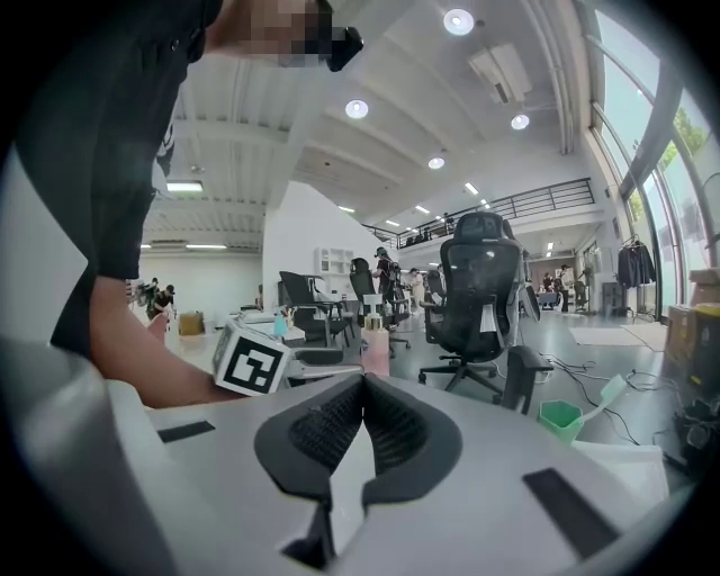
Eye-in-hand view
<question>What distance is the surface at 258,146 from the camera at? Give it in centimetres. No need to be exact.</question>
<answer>About 142 centimetres from the camera.</answer>
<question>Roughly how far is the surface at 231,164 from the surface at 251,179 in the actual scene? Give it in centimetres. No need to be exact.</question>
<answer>Somewhere around 39 centimetres.</answer>
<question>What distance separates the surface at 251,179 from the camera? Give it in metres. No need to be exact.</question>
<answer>Close to 2.05 metres.</answer>
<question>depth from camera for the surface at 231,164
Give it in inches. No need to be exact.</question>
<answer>The depth is 66 inches.</answer>
